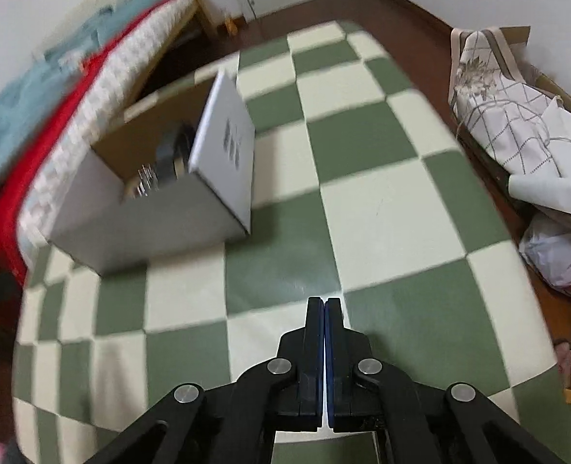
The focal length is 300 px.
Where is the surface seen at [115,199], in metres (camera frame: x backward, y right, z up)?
(-0.301, -0.196, 0.036)

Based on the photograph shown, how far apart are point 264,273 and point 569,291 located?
0.594m

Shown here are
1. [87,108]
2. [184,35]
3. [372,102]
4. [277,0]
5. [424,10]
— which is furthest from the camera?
[184,35]

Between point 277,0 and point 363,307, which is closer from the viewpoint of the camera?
point 363,307

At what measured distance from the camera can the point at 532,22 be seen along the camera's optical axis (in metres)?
0.442

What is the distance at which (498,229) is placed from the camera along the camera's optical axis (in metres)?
0.149

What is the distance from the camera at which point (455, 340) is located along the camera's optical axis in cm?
13.0

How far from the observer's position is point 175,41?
1.956 meters

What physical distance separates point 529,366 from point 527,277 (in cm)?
5.4

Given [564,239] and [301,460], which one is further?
[564,239]

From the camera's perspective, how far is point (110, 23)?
1372 mm

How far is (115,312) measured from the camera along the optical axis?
0.226 m

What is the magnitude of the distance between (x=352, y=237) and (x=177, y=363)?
0.146 m

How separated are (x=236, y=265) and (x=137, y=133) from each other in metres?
0.181

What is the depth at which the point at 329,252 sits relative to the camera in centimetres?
18.4

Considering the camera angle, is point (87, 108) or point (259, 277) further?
point (87, 108)

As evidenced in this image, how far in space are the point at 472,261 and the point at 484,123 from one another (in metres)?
0.516

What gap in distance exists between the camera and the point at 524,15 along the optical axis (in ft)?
1.497

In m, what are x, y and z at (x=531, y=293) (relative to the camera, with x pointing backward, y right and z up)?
(-0.124, 0.138, -0.036)

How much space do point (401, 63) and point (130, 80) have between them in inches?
39.39

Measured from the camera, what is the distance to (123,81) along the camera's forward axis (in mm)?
735

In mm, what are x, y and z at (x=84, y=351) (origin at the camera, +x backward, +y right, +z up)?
(-220, -194, -111)

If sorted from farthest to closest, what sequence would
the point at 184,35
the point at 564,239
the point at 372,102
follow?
1. the point at 184,35
2. the point at 564,239
3. the point at 372,102
